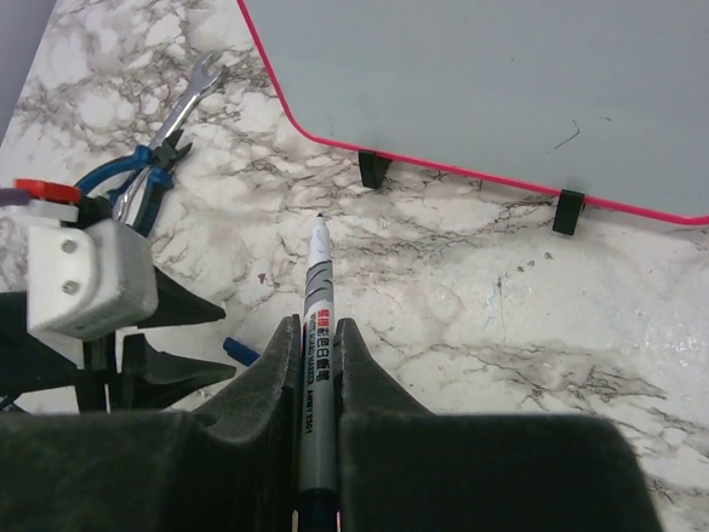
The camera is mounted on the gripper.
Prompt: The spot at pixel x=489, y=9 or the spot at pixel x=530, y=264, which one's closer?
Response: the spot at pixel x=489, y=9

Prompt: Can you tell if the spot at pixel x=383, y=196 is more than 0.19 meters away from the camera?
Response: yes

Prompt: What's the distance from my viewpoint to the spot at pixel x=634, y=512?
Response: 0.031 meters

